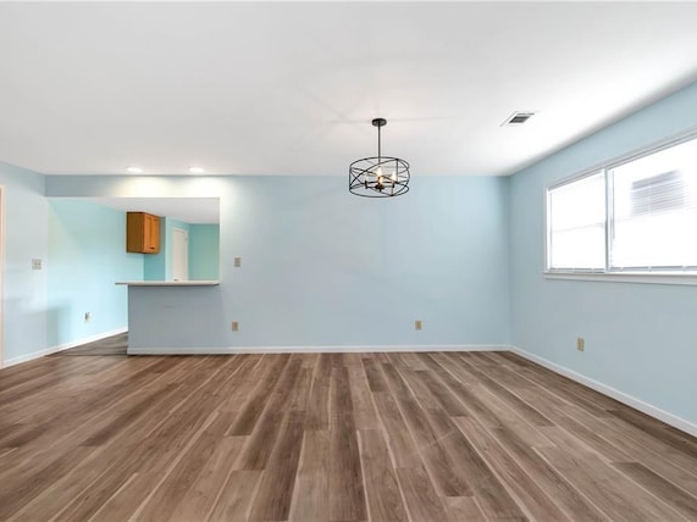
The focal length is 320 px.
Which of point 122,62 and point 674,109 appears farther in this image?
point 674,109

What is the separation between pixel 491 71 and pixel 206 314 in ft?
13.6

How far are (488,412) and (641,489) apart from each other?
0.94m

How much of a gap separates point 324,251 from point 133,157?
2494mm

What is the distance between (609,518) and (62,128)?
459 centimetres

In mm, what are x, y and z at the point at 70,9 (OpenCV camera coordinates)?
(-1359, -1229, 1526)

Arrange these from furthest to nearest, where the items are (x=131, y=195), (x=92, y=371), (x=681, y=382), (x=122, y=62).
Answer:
(x=131, y=195), (x=92, y=371), (x=681, y=382), (x=122, y=62)

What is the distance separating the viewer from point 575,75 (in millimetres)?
2136

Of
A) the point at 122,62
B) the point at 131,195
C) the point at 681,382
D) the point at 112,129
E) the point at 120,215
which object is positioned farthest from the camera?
the point at 120,215

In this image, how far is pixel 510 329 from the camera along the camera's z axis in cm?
450

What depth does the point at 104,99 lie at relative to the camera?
7.63 ft

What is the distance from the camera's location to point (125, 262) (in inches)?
231

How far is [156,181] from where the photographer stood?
429 centimetres

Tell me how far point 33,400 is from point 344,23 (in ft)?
12.4

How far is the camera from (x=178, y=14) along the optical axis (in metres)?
1.57

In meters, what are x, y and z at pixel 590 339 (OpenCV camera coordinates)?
(2.29, 0.75, 3.12)

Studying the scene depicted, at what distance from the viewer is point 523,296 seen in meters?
4.25

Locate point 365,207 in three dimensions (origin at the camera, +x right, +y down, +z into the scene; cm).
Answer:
(23, -74, 445)

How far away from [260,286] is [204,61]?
2.91 meters

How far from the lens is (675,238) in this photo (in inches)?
93.1

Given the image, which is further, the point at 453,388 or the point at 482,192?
the point at 482,192

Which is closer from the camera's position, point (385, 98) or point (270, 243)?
point (385, 98)

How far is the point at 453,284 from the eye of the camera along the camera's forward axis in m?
4.50
